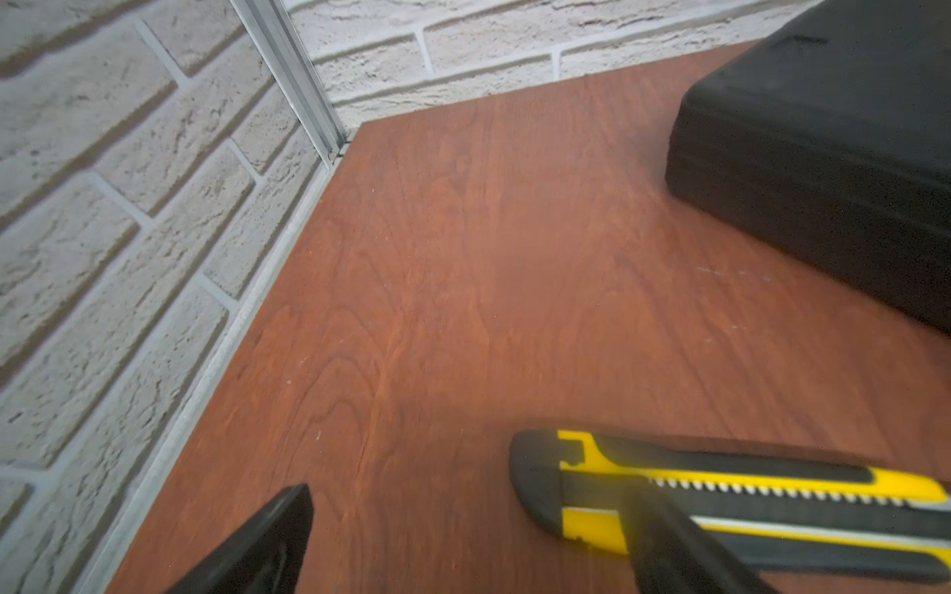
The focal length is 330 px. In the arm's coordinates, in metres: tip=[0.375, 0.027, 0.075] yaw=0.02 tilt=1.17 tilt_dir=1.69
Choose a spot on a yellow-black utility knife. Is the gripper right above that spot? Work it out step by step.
Yellow-black utility knife: pixel (721, 504)
Spot straight below the gripper: (505, 528)
Gap right in the image ≈ 0.082 m
Gap up in the image ≈ 0.002 m
Image right, in the arm's axes = (cos(yaw), sin(yaw)) = (cos(0.02), sin(0.02)) = (1.000, 0.020)
Image up, in the arm's axes = (-sin(yaw), cos(yaw)) = (-0.020, 1.000)
Move = gap right × image right + gap up × image up = 0.082 × (1.000, 0.020) + 0.002 × (-0.020, 1.000) = (0.082, 0.004) m
Target = tip + move = (0.375, 0.027) + (0.082, 0.004) = (0.457, 0.031) m
Distance to move = √(0.082² + 0.004²) = 0.082 m
Lined up (within 0.02 m)? 0.082 ≥ 0.02, so no
